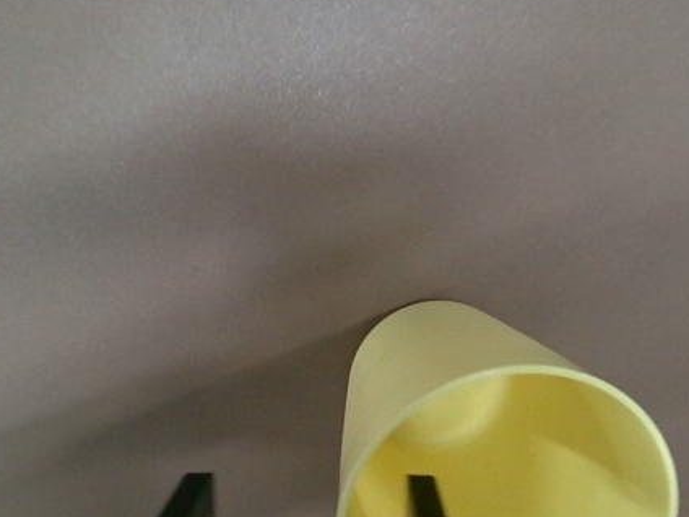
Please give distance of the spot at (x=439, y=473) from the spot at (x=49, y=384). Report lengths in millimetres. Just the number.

135

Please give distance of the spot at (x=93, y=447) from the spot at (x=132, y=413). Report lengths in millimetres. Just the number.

19

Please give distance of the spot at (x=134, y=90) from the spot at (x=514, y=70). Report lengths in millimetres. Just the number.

118

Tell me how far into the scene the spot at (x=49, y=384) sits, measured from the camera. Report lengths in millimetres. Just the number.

211

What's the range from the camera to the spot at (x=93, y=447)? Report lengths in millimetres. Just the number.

217

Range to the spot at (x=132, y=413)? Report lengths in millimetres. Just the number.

215

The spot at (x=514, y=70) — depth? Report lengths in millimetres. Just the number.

198

